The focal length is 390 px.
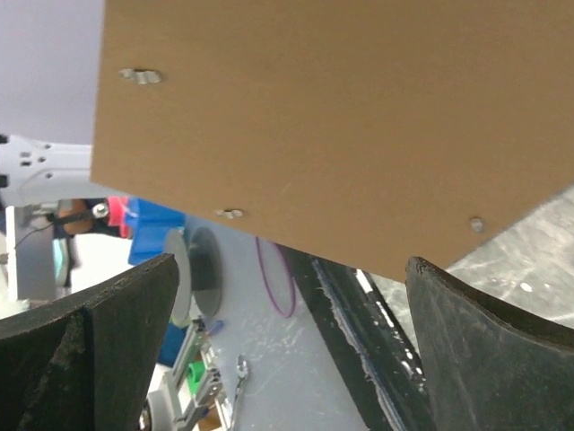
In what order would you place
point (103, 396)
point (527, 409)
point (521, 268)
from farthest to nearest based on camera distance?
point (521, 268) → point (103, 396) → point (527, 409)

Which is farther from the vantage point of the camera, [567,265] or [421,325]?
[567,265]

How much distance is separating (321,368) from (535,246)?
328 mm

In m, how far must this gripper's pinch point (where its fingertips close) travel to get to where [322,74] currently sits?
0.119

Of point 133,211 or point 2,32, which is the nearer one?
point 2,32

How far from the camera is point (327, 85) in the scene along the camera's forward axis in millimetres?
222

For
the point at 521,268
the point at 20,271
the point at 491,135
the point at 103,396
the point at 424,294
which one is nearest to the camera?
the point at 103,396

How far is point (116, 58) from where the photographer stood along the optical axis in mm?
216

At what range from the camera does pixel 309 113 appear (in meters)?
0.238

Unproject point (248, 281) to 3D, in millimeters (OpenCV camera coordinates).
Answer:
(-67, 118, 701)

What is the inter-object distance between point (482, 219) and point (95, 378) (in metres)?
0.292

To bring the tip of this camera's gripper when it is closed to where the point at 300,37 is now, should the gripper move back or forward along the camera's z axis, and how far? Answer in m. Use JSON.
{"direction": "forward", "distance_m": 0.052}

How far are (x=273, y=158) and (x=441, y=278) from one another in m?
0.176

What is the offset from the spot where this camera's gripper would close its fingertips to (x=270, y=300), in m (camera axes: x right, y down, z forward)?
(-0.027, 0.119, 0.483)

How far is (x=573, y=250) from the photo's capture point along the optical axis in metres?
0.263

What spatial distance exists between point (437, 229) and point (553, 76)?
0.462ft

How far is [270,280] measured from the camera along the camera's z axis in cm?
63.0

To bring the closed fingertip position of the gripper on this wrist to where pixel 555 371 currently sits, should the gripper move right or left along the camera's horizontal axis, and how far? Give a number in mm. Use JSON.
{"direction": "right", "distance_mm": 40}

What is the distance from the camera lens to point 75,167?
1.398 feet

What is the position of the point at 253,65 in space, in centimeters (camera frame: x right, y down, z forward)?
(-1.8, -8.3, 21.5)

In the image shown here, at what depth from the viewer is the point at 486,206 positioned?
29.1 centimetres

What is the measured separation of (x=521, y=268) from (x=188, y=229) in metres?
0.804

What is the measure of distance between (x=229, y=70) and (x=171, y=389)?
1.024 meters

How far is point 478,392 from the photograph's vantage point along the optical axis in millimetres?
83

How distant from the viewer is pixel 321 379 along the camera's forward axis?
51.7 cm

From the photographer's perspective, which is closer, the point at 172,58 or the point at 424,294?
the point at 424,294

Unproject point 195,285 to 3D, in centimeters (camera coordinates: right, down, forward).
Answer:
(-20.8, 15.9, 90.3)
